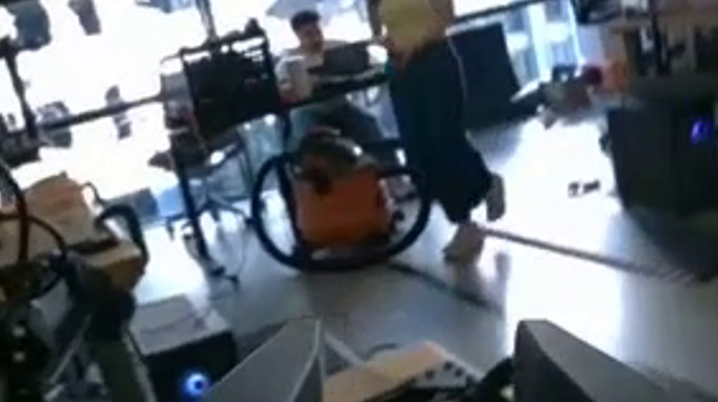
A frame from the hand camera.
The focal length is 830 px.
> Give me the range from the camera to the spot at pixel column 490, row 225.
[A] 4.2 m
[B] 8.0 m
A
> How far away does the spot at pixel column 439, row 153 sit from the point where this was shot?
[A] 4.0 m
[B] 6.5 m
A
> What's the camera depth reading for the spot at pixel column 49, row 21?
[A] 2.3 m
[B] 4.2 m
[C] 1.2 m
B
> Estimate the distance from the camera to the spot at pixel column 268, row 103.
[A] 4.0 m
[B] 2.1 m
A
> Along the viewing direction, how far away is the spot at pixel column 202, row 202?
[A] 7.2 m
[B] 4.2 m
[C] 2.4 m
B
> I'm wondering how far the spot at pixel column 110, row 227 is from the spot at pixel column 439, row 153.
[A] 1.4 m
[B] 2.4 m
B
